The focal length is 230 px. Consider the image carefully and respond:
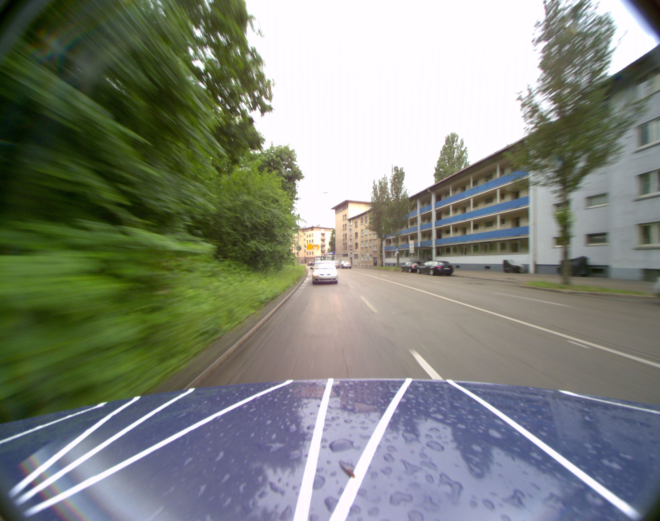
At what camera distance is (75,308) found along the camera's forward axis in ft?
5.57

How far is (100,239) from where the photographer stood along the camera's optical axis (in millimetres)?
5041

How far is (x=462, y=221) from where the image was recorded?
3007 centimetres

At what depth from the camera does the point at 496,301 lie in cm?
901

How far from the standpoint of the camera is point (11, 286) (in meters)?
1.98

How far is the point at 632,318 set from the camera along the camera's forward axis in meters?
6.42

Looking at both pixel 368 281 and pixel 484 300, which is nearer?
pixel 484 300

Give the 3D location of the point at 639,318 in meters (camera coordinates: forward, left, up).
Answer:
(6.44, -8.57, -1.53)

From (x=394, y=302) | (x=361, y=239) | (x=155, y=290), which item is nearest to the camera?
(x=155, y=290)

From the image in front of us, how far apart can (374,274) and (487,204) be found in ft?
51.1

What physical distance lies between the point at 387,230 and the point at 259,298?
2882 centimetres

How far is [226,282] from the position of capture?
30.5 feet

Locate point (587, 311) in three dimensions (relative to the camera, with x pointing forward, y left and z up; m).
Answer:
(7.21, -7.97, -1.50)

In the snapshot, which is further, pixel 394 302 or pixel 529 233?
pixel 529 233

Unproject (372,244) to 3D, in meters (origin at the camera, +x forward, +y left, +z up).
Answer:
(53.67, -9.54, 4.24)

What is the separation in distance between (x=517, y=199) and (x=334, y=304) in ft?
81.9

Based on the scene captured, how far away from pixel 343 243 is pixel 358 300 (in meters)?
60.6

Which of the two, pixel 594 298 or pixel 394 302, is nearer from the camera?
pixel 394 302

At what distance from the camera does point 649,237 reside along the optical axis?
1309 cm

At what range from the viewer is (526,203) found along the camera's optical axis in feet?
67.9

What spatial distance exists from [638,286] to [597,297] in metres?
5.58

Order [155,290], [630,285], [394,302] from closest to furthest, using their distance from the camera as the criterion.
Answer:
1. [155,290]
2. [394,302]
3. [630,285]

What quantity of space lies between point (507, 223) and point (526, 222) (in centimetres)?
196
